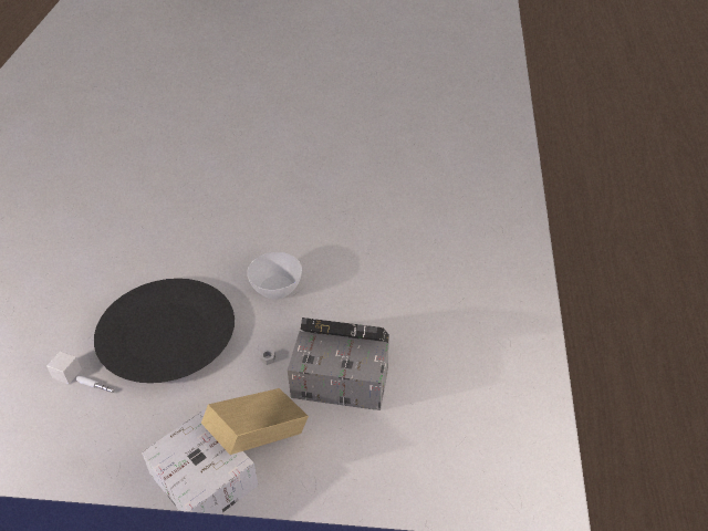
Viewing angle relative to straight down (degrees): 46
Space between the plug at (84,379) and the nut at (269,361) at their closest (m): 0.206
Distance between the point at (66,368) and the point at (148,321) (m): 0.142
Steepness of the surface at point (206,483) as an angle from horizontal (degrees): 0
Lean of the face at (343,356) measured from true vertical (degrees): 90
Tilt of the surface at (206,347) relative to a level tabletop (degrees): 15
